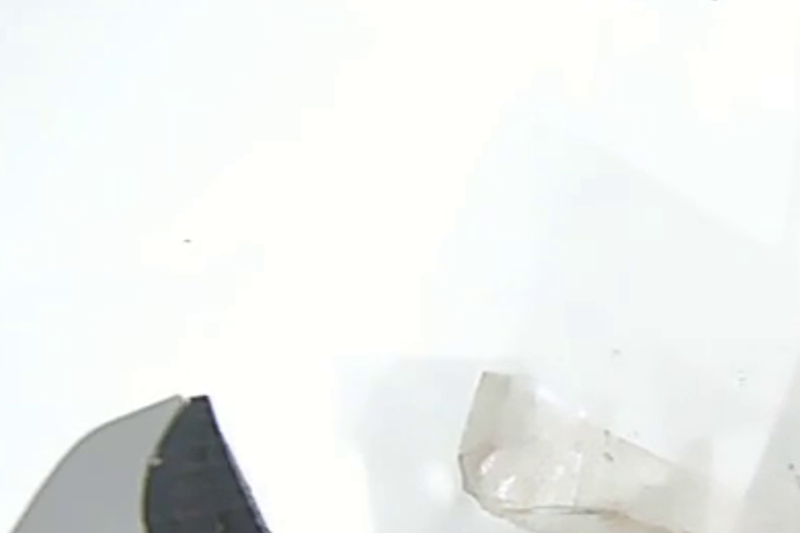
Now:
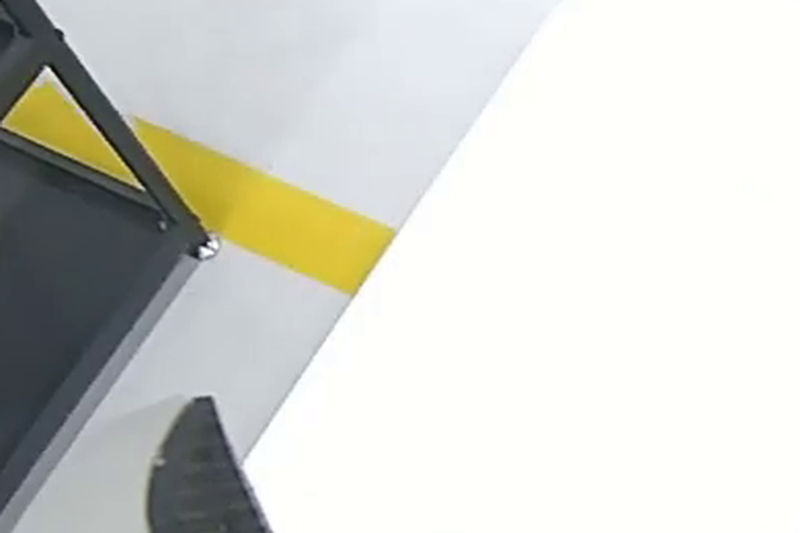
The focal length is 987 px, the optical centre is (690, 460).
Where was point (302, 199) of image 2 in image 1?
out of view
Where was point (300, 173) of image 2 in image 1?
out of view
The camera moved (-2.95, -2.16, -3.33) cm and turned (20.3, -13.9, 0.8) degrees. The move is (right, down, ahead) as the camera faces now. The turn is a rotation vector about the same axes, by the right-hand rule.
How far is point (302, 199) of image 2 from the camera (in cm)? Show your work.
Same point in image 1: out of view, so can't triangulate
Depth by eye ≈ 116.3 cm
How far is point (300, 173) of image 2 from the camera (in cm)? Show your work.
Same point in image 1: out of view, so can't triangulate
Depth by eye ≈ 117.6 cm
